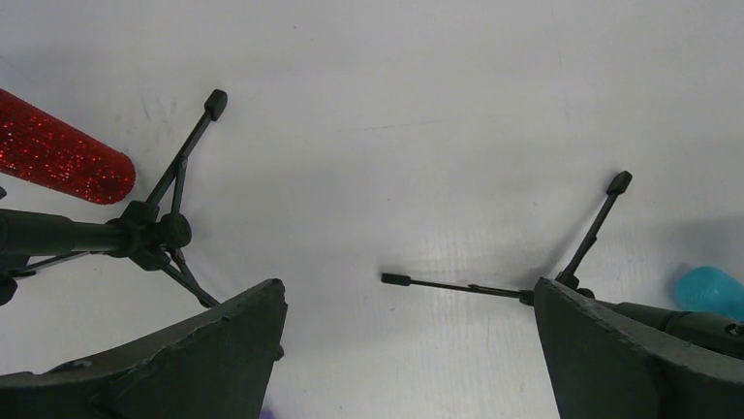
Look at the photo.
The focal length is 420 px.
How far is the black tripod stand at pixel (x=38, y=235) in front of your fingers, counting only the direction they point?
~2.7 centimeters.
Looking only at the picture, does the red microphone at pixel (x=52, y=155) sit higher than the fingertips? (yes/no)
Yes.
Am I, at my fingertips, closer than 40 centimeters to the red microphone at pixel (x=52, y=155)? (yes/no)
Yes.
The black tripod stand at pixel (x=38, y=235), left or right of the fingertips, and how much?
15.3 centimeters to the left.
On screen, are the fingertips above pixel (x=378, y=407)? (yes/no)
Yes.
